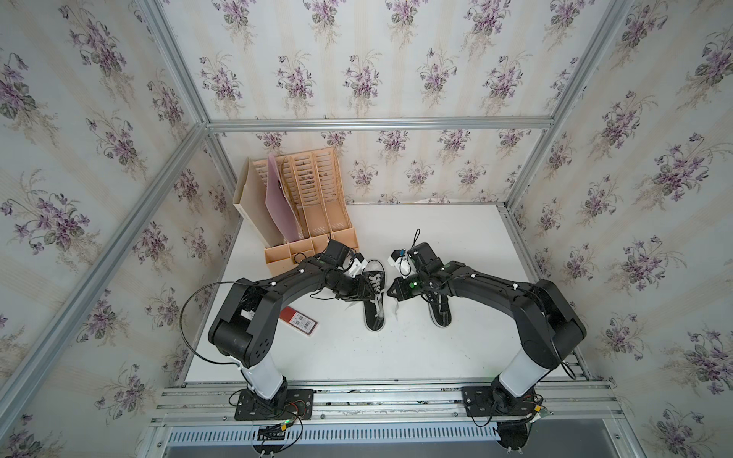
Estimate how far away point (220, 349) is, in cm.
48.1
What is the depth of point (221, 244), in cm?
108.7
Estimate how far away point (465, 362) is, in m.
0.821
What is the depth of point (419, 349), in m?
0.841
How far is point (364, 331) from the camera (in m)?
0.882
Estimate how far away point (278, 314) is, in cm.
49.1
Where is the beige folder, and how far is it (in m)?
(249, 198), 0.877 m
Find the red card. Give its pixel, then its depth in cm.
(292, 316), 88.9 cm
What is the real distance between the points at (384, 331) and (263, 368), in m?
0.412
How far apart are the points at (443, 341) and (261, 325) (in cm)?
60.0
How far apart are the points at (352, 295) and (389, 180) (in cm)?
57.8
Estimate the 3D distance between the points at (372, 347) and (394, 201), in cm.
65.1
